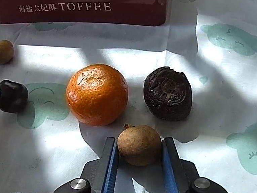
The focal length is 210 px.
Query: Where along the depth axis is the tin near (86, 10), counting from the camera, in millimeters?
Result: About 206 mm from the camera.
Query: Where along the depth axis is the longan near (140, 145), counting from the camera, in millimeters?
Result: About 107 mm from the camera.
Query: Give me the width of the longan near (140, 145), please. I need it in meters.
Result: About 0.024 m across.
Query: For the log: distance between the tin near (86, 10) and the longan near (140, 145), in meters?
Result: Estimated: 0.162 m.
